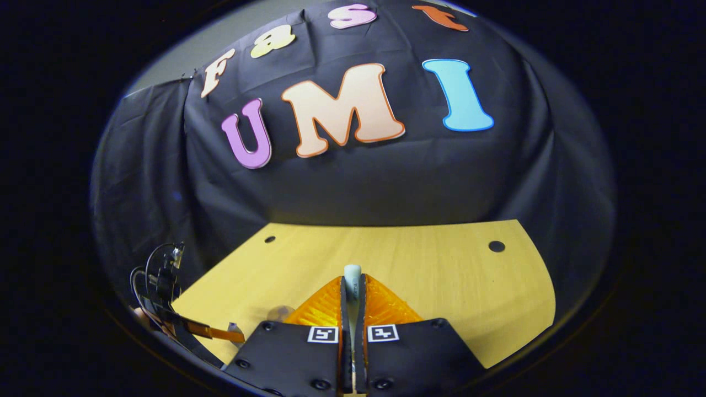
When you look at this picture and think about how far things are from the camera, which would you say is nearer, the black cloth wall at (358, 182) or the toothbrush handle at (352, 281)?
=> the toothbrush handle
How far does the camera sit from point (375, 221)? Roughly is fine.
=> Approximately 64 cm.
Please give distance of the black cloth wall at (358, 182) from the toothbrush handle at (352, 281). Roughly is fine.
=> That's roughly 48 cm.
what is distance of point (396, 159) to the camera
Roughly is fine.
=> It's roughly 52 cm from the lens.
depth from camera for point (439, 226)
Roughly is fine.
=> The depth is 55 cm.
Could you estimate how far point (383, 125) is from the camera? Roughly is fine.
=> Its depth is about 48 cm.
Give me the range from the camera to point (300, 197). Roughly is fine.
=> 68 cm from the camera.
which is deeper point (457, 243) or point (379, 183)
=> It would be point (379, 183).
